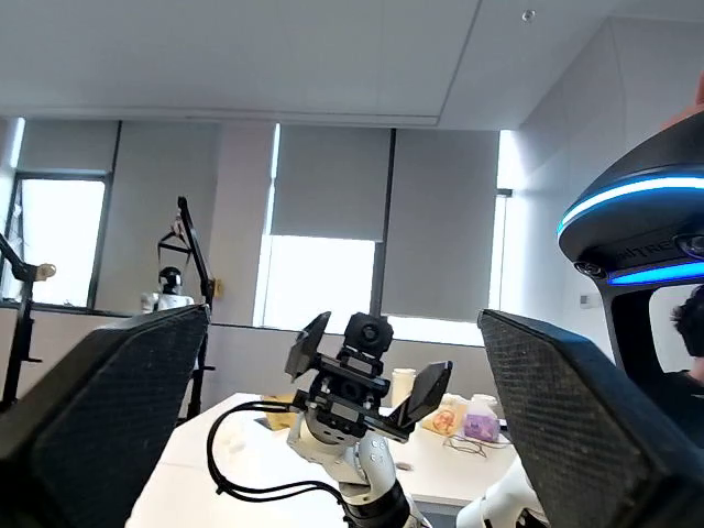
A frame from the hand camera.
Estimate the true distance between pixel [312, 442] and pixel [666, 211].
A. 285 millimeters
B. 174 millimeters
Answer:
A
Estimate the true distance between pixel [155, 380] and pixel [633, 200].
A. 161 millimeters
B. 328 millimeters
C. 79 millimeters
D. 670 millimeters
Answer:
A
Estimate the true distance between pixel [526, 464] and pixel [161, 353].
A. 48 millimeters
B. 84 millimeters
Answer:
B
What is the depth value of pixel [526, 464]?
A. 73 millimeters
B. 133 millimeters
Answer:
A
